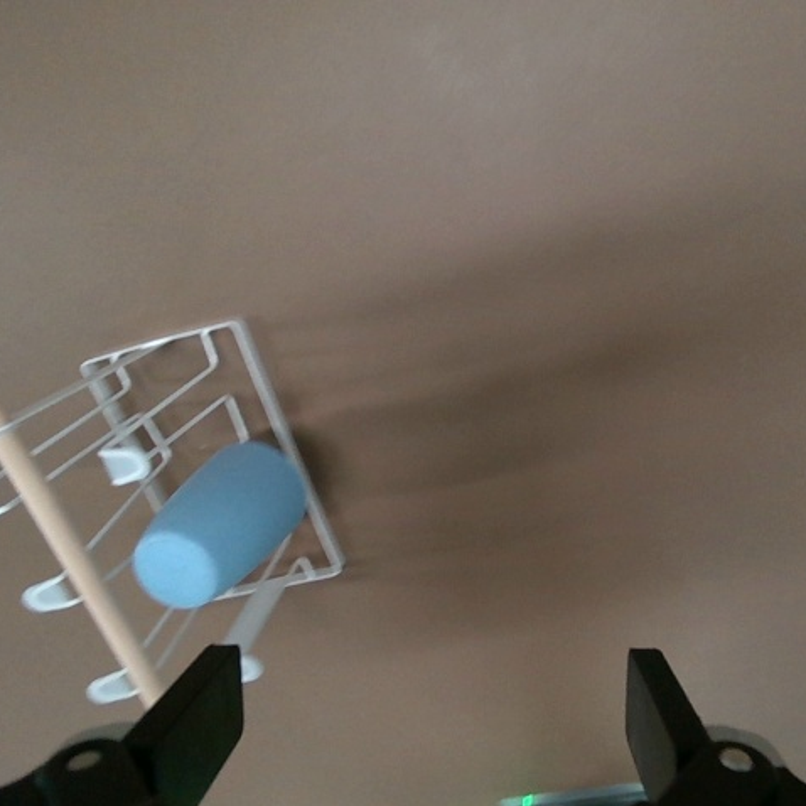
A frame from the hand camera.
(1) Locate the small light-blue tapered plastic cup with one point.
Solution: column 220, row 525
